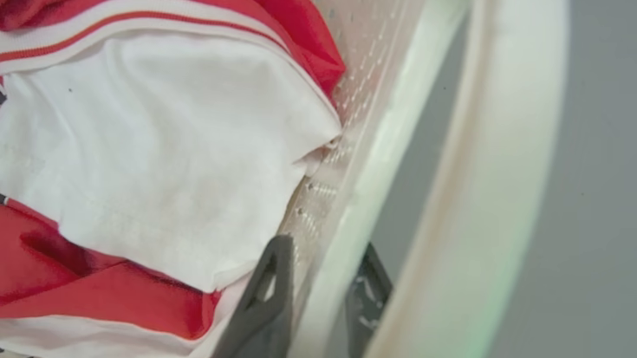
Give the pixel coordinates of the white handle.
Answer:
(496, 176)

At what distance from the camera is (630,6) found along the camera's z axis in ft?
1.366

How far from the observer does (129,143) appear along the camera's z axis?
186 mm

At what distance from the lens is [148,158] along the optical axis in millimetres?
188

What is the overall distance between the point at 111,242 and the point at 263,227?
0.069 meters

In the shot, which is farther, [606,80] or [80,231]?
[606,80]

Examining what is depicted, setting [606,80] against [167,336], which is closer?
[167,336]

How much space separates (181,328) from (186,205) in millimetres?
58

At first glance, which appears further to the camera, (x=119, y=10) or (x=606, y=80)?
(x=606, y=80)

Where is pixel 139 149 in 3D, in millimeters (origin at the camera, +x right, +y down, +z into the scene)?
(-78, -13, 186)

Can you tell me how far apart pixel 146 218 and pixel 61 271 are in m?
0.052

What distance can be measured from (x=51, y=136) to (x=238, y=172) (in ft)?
0.267

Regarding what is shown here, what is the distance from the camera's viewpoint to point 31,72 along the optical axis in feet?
0.596

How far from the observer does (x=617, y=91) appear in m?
0.404

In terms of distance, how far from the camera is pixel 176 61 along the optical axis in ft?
0.597

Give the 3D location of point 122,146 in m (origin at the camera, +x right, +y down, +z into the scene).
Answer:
(-0.085, -0.014, 0.186)

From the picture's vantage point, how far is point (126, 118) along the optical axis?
0.602ft

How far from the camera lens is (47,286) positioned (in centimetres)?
19.5
